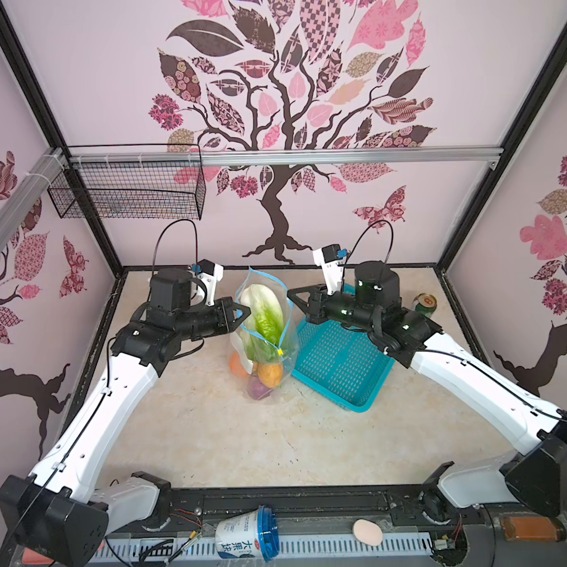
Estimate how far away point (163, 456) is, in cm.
84.0
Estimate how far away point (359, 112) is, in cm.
87.3
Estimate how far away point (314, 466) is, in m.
0.82
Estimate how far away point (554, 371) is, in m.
0.81
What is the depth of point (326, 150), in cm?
94.1
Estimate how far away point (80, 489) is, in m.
0.40
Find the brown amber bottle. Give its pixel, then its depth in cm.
(514, 528), 69.7 cm
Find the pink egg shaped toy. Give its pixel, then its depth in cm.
(369, 533), 71.7 cm
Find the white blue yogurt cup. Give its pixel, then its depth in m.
(257, 532), 0.654 m
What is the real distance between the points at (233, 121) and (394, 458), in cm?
93.8
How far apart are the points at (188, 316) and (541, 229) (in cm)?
86.1
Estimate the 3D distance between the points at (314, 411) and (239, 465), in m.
0.23
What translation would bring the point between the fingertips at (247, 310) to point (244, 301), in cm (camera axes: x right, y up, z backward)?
-0.8, 1.9, -4.2
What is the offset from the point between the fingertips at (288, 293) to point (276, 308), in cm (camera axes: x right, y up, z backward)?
-2.6, -3.3, -4.5
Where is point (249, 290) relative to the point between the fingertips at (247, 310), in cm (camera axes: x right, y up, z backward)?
0.2, 4.3, -5.2
